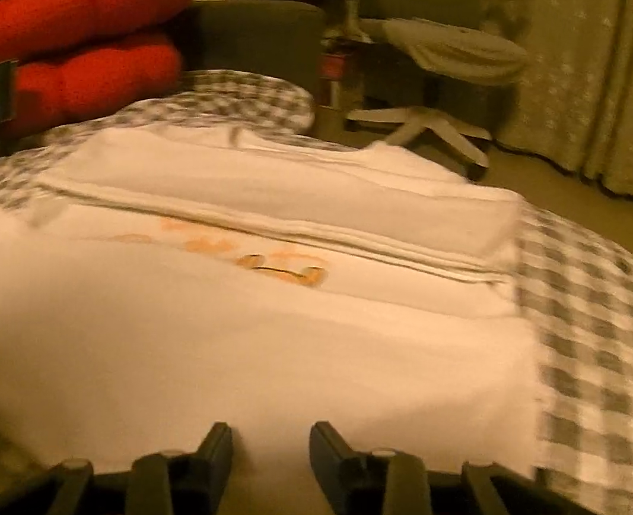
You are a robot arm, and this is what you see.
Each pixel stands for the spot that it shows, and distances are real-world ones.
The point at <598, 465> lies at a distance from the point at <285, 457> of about 14.8 cm.
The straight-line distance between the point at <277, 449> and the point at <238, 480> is 2.0 cm.
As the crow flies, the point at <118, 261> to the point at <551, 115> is 182.8 cm.
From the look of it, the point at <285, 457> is 15.7 cm from the camera.
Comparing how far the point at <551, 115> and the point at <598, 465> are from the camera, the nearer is the point at <598, 465>.
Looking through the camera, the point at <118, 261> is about 23.9 cm away.
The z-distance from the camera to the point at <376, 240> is 26.1 cm.
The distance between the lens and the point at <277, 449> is 16.0 cm.
